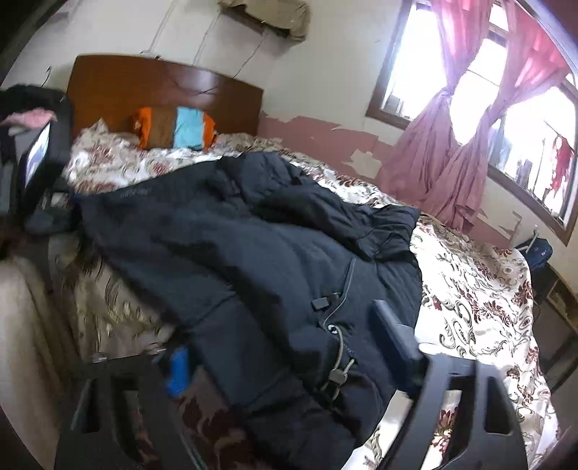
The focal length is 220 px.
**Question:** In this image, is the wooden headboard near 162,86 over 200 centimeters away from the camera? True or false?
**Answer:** false

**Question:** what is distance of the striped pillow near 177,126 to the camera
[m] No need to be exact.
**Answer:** About 0.94 meters.

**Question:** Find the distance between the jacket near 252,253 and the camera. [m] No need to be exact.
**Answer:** Its depth is about 0.22 meters.

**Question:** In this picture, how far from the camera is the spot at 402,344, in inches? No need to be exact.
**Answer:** Maybe 3 inches.

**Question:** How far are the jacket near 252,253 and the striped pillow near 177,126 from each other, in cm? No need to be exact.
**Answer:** 111 centimeters or so.

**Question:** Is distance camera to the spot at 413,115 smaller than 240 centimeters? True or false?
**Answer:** true

